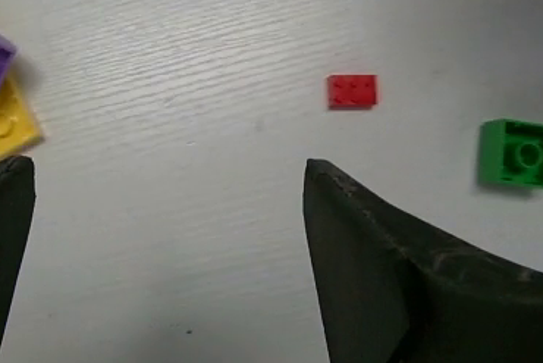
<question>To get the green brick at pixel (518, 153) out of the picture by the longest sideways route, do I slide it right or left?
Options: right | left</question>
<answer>left</answer>
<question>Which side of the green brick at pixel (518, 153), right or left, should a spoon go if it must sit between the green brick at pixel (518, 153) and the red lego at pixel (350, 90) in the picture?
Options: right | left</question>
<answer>left</answer>
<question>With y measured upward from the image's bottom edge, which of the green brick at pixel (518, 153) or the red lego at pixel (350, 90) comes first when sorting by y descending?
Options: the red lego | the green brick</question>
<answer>the red lego</answer>
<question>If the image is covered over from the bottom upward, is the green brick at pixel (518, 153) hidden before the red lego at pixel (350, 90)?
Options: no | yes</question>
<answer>yes</answer>
